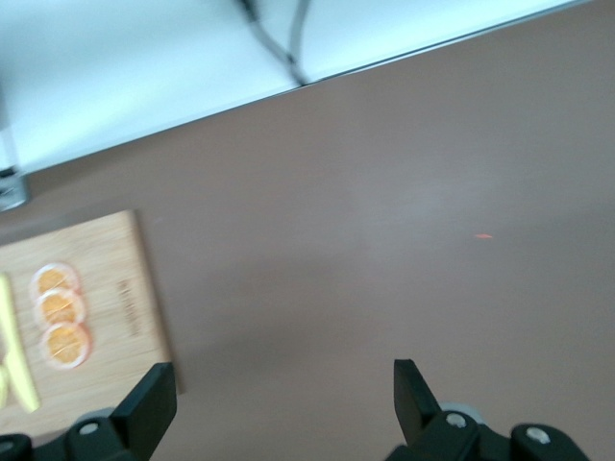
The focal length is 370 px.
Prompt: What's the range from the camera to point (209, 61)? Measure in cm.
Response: 49.4

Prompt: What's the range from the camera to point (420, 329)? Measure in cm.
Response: 45.5

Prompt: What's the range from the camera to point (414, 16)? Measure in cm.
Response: 47.7

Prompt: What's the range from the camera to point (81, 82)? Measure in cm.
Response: 50.6

